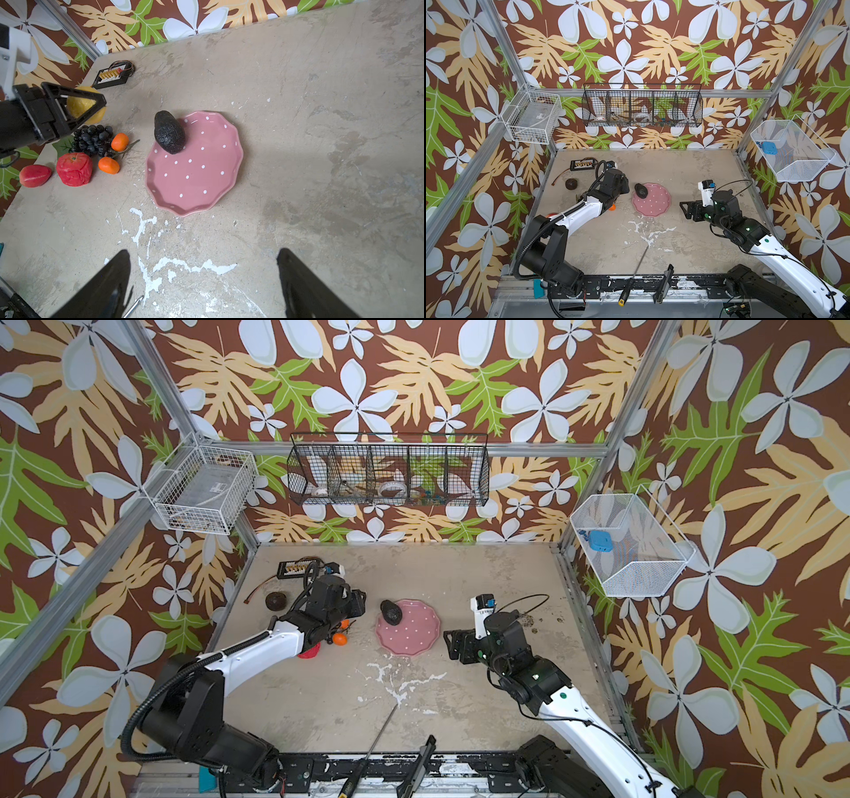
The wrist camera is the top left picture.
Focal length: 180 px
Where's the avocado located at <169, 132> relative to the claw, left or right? Left.
